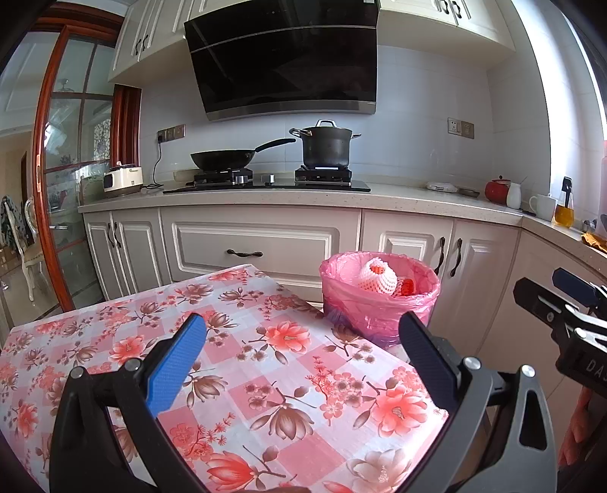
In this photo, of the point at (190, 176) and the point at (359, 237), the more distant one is the point at (190, 176).
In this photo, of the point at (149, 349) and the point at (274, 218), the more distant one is the point at (274, 218).
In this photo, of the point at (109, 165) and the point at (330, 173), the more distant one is the point at (109, 165).
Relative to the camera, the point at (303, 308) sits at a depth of 0.46 m.
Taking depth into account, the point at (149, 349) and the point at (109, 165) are 1.69 m apart.
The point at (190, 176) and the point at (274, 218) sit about 0.61 m from each other.
